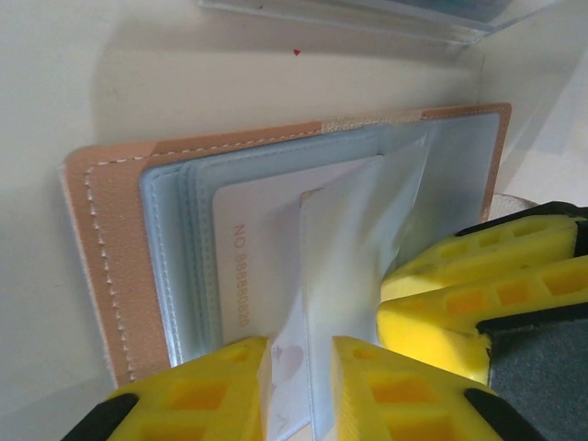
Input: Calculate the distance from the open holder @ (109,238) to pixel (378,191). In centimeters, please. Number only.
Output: 7.5
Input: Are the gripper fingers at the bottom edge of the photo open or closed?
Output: Partly open
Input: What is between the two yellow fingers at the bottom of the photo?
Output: A thin plastic sleeve or card
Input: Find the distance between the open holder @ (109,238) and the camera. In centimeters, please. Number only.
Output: 6.9
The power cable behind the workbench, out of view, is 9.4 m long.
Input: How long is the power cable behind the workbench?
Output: 9.4 m
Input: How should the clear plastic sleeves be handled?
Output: Handle them gently by the edges so that they don't crease or tear.
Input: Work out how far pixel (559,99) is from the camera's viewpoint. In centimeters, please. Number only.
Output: 18.8
